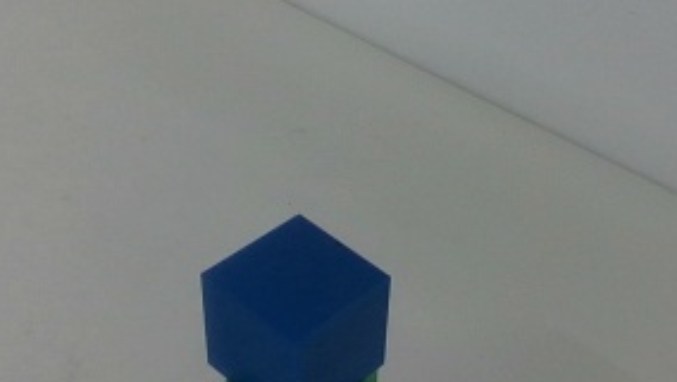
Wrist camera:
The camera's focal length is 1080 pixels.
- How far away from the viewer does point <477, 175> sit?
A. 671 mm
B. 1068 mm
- A. 671 mm
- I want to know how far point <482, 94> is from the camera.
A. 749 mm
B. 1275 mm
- A. 749 mm
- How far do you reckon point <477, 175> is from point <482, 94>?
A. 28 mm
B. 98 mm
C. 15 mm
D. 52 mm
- B. 98 mm
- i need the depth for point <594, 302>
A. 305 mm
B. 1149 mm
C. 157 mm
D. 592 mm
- D. 592 mm
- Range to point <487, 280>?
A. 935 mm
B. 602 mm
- B. 602 mm
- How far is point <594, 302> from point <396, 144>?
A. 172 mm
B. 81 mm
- A. 172 mm
